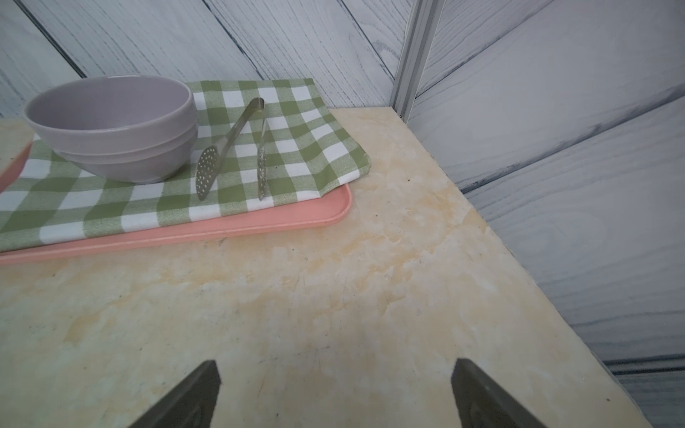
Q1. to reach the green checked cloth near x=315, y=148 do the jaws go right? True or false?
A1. False.

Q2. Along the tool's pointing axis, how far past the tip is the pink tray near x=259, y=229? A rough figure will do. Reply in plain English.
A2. Close to 5 inches.

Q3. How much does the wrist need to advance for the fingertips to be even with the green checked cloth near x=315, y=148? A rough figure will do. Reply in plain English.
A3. Something like 9 inches.

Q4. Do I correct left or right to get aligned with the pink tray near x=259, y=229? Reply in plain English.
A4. From what I can see, left.

